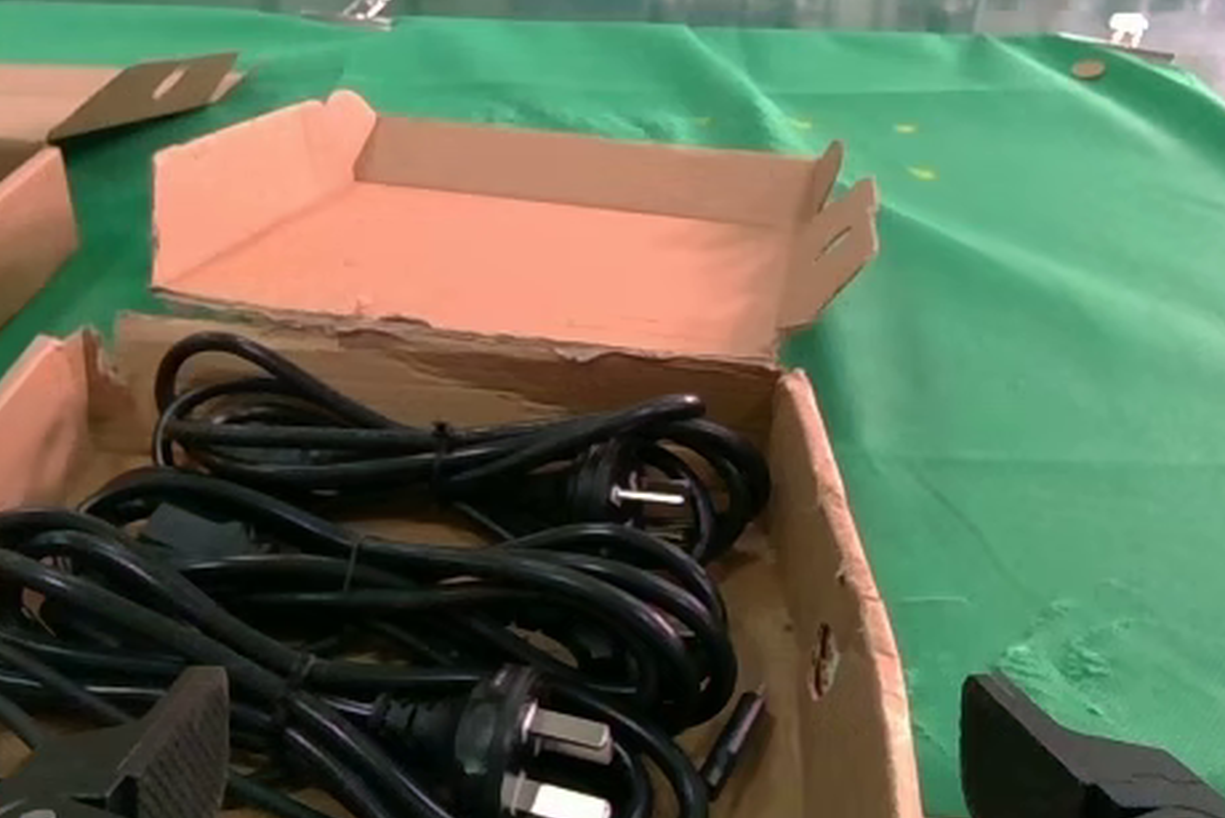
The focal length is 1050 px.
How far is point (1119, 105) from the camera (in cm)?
60.6
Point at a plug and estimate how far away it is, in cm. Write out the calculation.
Pixel: (483, 739)
Edge pixels: (388, 741), (612, 752)
Size in the image = √((612 - 388)² + (752 - 741)²) = 224 px
True size ≈ 5.3 cm
Depth = focal length · true size / size in the image = 1050 · 5.3 / 224 = 24.8 cm
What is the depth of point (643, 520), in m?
0.310
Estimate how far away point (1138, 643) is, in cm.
29.4
